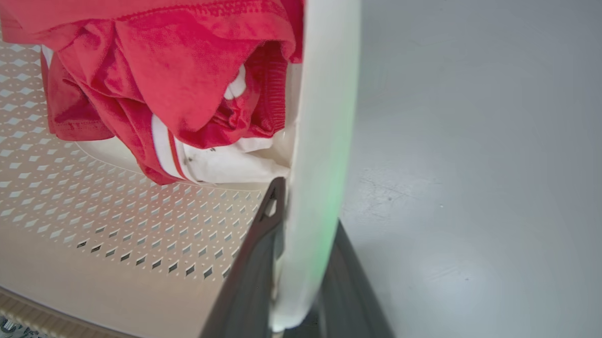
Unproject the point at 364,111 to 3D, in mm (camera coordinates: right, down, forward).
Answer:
(71, -65, 285)

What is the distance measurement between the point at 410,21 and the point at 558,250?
13.60 inches

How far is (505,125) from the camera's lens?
10.55 inches

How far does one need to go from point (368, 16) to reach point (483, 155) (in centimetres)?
19.6

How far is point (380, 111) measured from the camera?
0.283 metres

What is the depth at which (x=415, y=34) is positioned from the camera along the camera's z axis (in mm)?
246

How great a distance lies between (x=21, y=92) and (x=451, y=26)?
1.327 ft

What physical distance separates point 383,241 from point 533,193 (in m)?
0.185

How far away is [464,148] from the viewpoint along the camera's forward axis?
0.285 metres

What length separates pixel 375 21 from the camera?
246 mm

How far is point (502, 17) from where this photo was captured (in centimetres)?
22.8

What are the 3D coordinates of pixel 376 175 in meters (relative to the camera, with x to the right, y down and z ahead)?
(0.093, 0.008, 0.319)

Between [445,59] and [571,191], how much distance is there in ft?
0.721

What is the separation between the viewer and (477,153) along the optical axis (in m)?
0.285

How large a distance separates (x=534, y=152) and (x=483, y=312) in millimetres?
269

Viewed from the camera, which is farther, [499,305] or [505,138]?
[499,305]

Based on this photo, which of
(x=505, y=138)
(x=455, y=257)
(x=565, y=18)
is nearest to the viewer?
(x=565, y=18)

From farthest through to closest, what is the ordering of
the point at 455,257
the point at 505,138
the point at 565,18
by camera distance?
the point at 455,257 → the point at 505,138 → the point at 565,18

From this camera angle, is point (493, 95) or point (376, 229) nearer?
point (493, 95)

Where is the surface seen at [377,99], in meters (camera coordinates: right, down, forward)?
(0.083, -0.077, 0.278)

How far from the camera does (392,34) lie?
0.249 meters

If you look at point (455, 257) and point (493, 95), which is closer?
point (493, 95)

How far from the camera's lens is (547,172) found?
0.280 m
